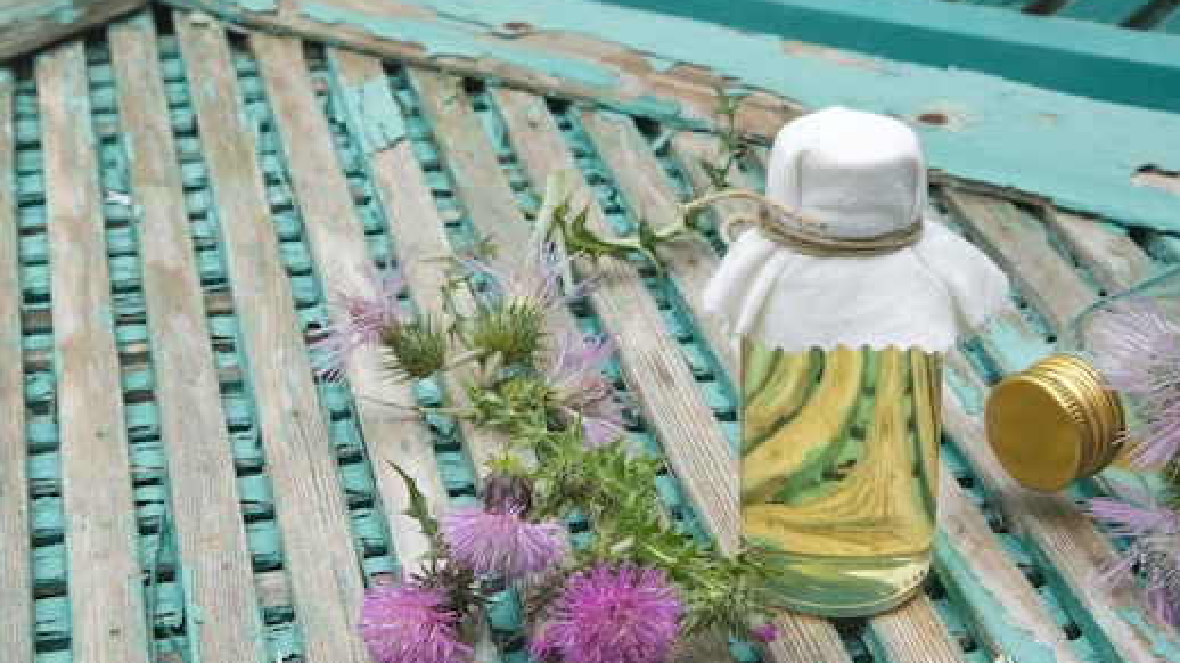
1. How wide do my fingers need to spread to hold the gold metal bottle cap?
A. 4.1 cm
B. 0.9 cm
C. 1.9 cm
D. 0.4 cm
A
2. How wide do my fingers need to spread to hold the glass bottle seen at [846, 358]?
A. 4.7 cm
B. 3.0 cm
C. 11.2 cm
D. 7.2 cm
D
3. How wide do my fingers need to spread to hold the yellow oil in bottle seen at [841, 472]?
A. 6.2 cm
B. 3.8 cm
A
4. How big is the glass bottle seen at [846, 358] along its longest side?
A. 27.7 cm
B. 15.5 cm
B
